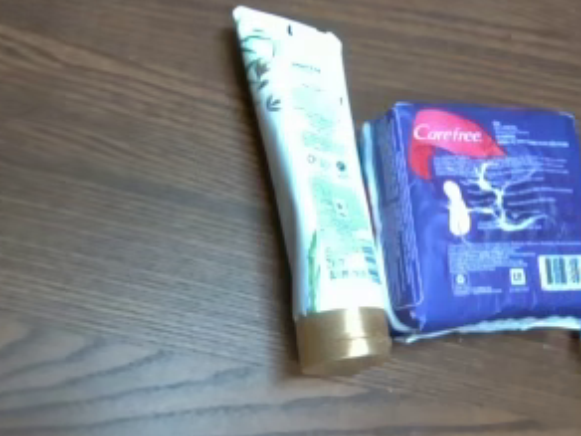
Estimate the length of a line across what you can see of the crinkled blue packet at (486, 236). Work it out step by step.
Actual size ~ 12.3 cm
Edges: (464, 107), (503, 328)
Apparent size = sqrt((503 - 464)**2 + (328 - 107)**2) = 224 px
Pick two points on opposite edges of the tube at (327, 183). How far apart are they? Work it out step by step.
Actual size ~ 4.8 cm
Edges: (276, 193), (360, 177)
Apparent size = sqrt((360 - 276)**2 + (193 - 177)**2) = 86 px
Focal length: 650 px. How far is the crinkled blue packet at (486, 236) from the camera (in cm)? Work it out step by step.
Depth = focal length * actual size / apparent size = 650 * 12.3 / 224 = 35.7 cm
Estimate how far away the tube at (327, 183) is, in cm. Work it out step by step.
Depth = focal length * actual size / apparent size = 650 * 4.8 / 86 = 36.3 cm
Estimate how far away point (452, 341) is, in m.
0.38
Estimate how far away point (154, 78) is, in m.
0.37
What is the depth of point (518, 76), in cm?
44.7
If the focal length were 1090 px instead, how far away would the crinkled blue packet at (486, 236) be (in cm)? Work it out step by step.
Depth = focal length * actual size / apparent size = 1090 * 12.3 / 224 = 59.9 cm
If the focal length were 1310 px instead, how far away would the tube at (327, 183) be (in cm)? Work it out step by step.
Depth = focal length * actual size / apparent size = 1310 * 4.8 / 86 = 73.1 cm
